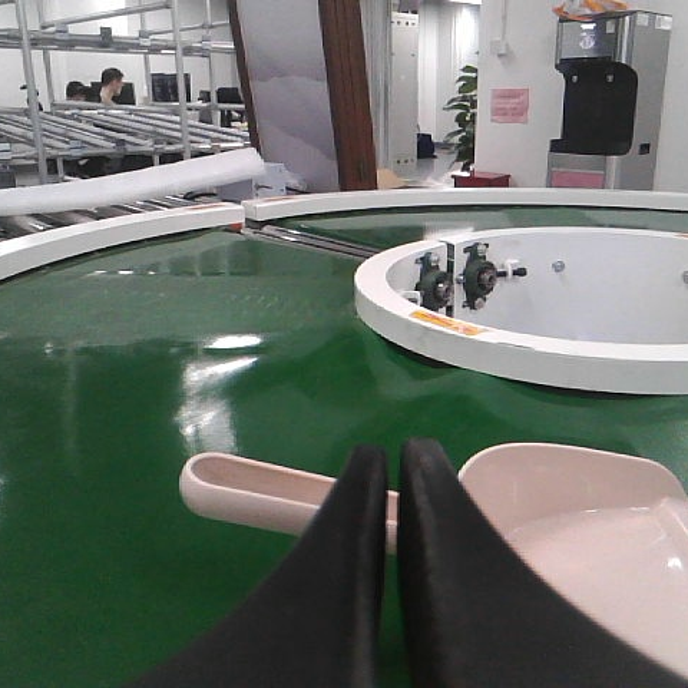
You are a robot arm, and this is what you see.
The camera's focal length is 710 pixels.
Prompt: Tell me the along-axis distance from the gripper's tips to the dustpan at (595, 531).
Options: 1025mm | 117mm | 497mm | 241mm
Response: 241mm

Prompt: Is the dustpan at (595, 531) rightward of where the gripper currently is?
Options: No | Yes
Response: Yes

